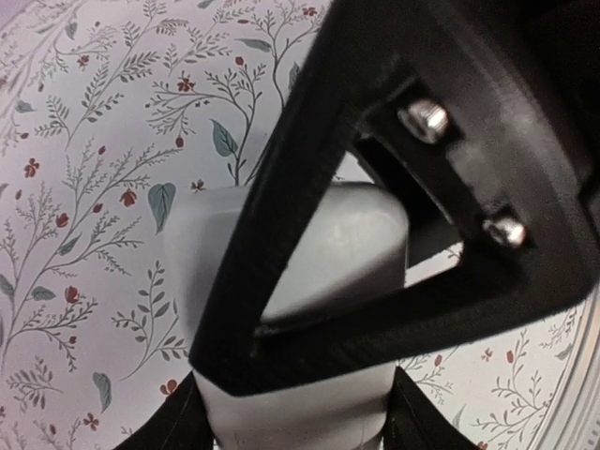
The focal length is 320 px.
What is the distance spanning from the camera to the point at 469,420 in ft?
0.592

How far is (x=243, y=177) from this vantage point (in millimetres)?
207

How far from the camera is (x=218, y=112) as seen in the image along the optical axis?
21.8 centimetres

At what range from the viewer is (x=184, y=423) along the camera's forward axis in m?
0.064

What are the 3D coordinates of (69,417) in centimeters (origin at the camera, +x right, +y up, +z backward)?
(-15.5, -13.5, -15.1)

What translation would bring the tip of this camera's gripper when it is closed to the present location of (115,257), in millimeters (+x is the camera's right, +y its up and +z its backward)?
(-118, 28, -92)

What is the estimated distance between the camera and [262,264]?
0.051m

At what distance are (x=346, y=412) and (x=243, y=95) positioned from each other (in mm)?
214

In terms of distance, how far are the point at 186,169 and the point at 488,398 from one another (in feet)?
0.911

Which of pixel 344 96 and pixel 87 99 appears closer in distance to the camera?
pixel 344 96

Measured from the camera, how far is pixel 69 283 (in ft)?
0.576

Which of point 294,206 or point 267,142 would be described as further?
point 267,142

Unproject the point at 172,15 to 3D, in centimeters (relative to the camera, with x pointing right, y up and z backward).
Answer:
(-11.5, 19.0, -24.0)

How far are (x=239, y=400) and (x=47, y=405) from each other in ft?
0.648

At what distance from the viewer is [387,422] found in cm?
8.0

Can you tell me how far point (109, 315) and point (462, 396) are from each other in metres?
0.248

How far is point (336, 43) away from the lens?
0.038m

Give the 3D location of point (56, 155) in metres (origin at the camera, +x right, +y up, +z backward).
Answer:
(-0.186, 0.050, -0.196)

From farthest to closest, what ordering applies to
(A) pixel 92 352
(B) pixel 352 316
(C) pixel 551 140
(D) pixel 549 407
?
(D) pixel 549 407 > (A) pixel 92 352 > (B) pixel 352 316 > (C) pixel 551 140

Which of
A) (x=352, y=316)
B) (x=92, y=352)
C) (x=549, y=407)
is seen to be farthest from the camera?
(x=549, y=407)

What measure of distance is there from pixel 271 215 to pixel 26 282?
230 millimetres

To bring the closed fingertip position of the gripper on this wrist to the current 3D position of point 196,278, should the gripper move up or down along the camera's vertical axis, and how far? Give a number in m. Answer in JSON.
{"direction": "up", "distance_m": 0.041}

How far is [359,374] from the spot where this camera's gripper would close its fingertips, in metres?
0.029

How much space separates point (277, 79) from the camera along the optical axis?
0.757 feet

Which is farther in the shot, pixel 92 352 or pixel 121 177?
pixel 121 177

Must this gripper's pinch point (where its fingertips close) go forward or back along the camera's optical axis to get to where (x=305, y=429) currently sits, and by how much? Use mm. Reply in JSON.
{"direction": "back", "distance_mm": 18}

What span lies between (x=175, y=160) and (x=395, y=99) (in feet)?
0.631
